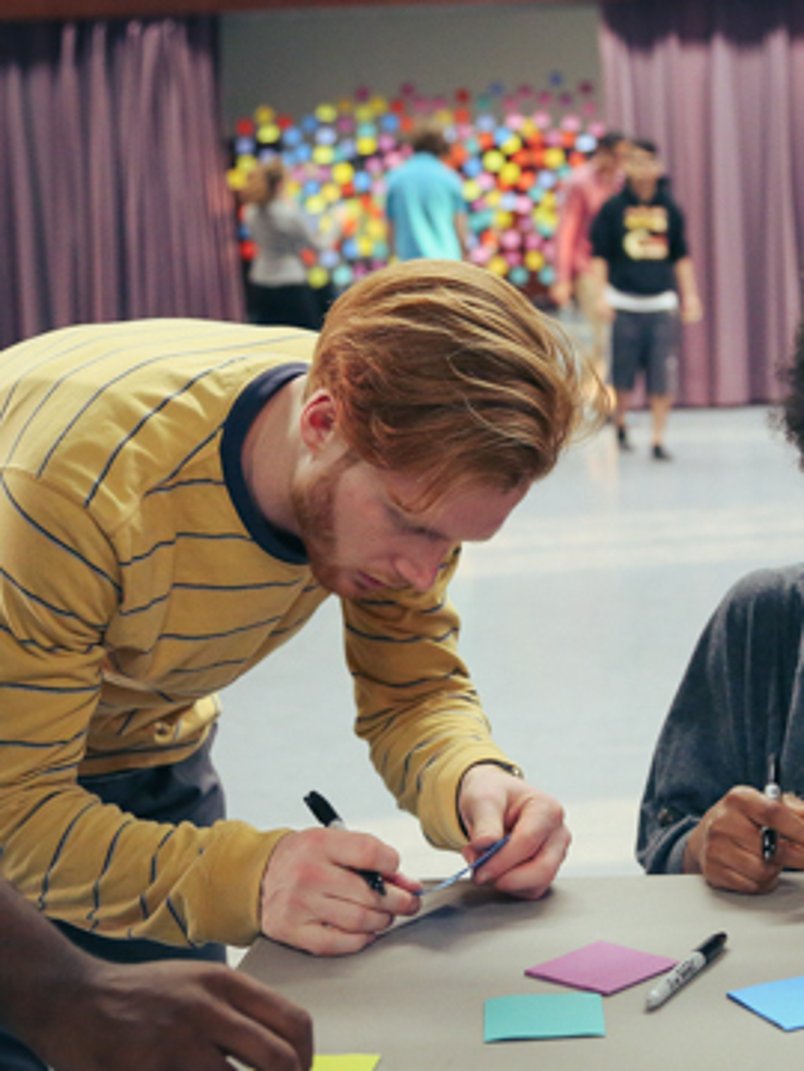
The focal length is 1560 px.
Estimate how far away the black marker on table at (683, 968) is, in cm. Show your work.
Opposite edges: (644, 1006), (728, 936)
Actual size ≈ 8.1 cm
Size in pixels = √((728 − 644)² + (1006 − 936)²) = 109 px
Distance = focal length × actual size ÷ size in pixels = 1560 × 8.1 ÷ 109 = 115.9 cm
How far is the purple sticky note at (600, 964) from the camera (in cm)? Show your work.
Opposite edges: (525, 972), (674, 962)
Actual size ≈ 11.4 cm
Size in pixels = √((674 − 525)² + (972 − 962)²) = 149 px
Distance = focal length × actual size ÷ size in pixels = 1560 × 11.4 ÷ 149 = 119.4 cm
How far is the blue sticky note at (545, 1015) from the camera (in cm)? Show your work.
Opposite edges: (483, 1020), (604, 1014)
Actual size ≈ 8.6 cm
Size in pixels = √((604 − 483)² + (1020 − 1014)²) = 121 px
Distance = focal length × actual size ÷ size in pixels = 1560 × 8.6 ÷ 121 = 110.9 cm
